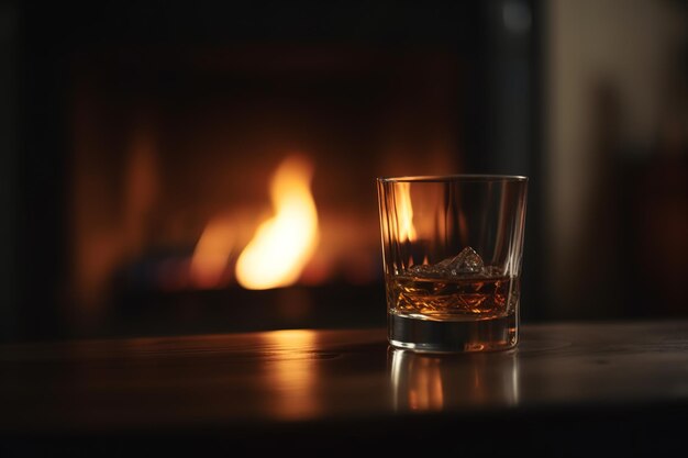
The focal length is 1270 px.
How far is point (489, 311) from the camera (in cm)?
71.7
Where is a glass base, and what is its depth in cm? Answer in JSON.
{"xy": [453, 334], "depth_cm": 69.8}
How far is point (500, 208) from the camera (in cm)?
73.2
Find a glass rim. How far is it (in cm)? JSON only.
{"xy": [454, 178], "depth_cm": 72.3}
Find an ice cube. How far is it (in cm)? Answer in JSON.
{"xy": [452, 266], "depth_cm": 72.6}
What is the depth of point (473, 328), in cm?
70.2
